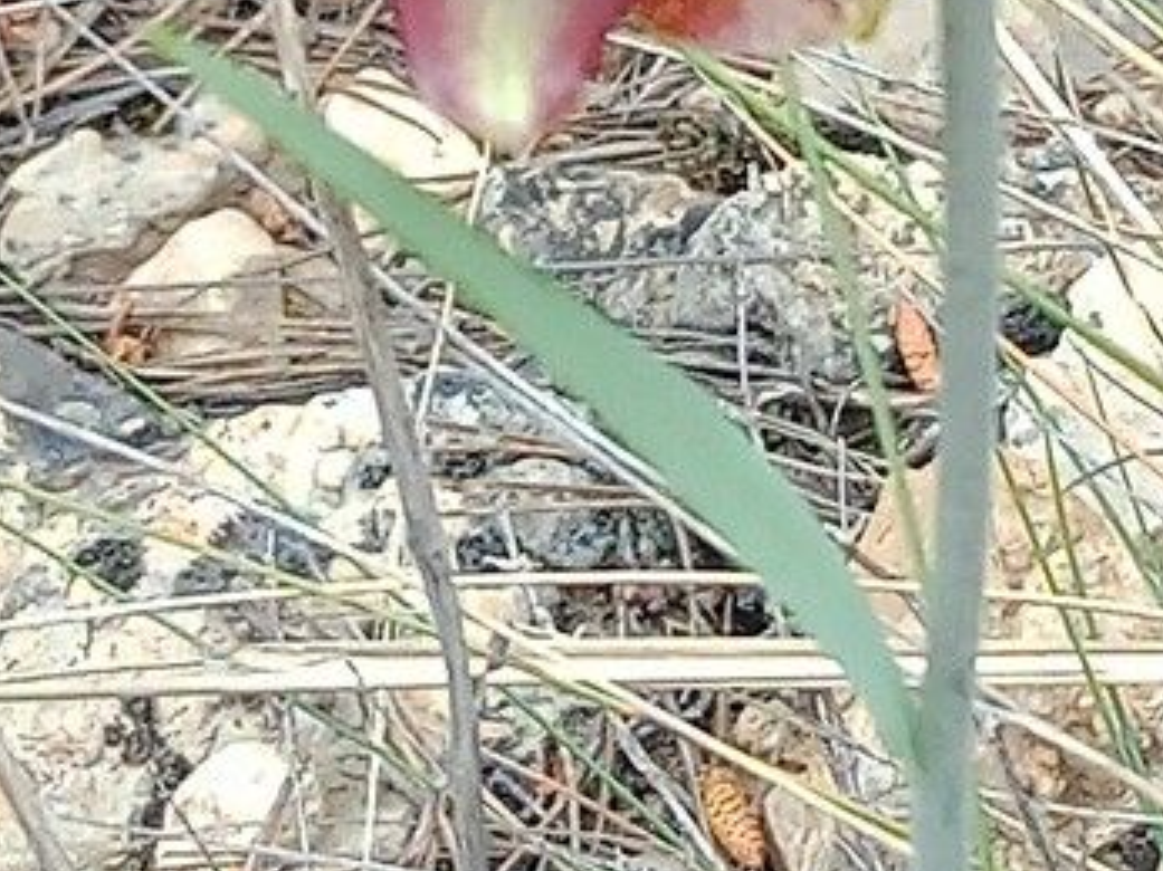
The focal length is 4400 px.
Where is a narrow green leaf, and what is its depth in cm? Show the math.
Pixel: (608, 390)
Opposite edges: (159, 35), (909, 711)
Size in the image = sqrt((909 - 159)^2 + (711 - 35)^2) = 1010 px
Physical size: about 5.8 cm
Depth = focal length * physical size / size in the image = 4400 * 5.8 / 1010 = 25.3 cm
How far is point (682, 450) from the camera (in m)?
0.254
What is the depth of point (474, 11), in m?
0.238
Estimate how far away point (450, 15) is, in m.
0.238
